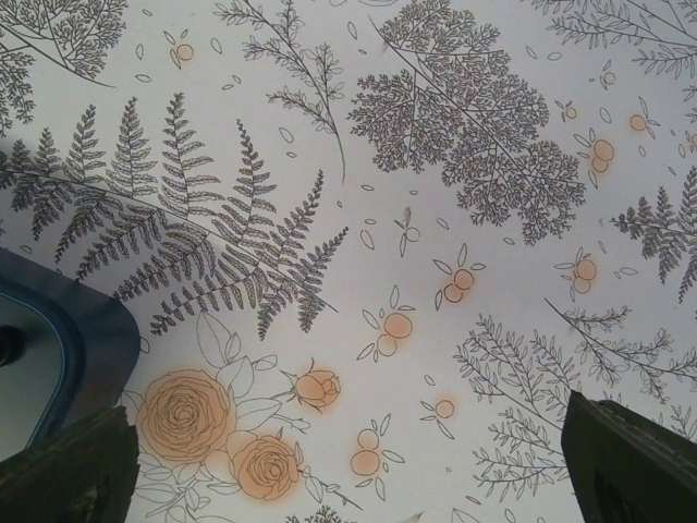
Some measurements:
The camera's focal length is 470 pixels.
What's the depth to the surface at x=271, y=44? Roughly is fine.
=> That's 21 cm.
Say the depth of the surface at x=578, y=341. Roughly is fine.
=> About 22 cm from the camera.
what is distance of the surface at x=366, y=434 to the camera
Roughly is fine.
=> 20 cm from the camera.
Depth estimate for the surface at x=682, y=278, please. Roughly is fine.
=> I'd estimate 23 cm.
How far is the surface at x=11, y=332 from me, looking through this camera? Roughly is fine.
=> Around 19 cm.
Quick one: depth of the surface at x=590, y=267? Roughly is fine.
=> I'd estimate 22 cm.
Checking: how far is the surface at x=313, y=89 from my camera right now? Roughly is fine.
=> Close to 21 cm.
